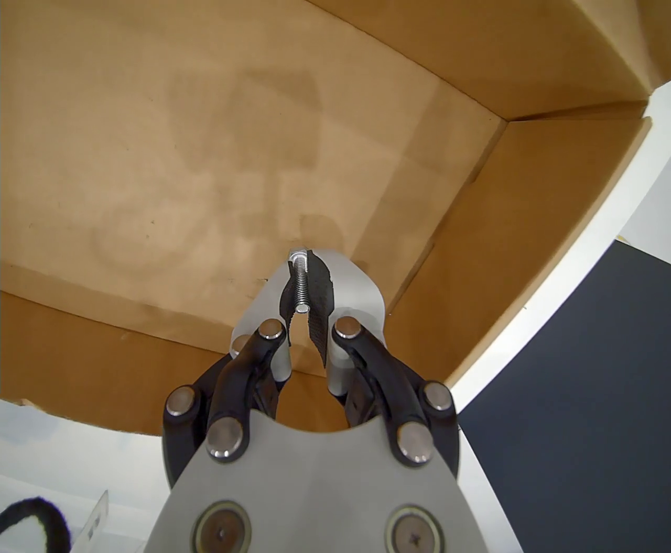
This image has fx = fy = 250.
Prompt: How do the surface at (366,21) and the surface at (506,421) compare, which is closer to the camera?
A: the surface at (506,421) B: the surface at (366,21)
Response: B

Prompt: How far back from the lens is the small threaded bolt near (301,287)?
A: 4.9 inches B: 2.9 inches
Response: A

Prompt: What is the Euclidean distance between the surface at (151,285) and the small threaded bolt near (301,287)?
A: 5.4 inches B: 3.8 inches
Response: B

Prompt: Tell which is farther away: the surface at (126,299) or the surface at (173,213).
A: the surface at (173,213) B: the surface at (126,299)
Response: B

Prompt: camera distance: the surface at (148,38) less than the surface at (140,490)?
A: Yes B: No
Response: A

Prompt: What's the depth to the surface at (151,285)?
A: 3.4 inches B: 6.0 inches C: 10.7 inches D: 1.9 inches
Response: B

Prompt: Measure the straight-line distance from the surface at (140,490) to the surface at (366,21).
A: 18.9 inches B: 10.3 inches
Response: A

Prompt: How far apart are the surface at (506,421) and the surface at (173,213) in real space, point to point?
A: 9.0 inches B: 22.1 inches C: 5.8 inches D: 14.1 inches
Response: B

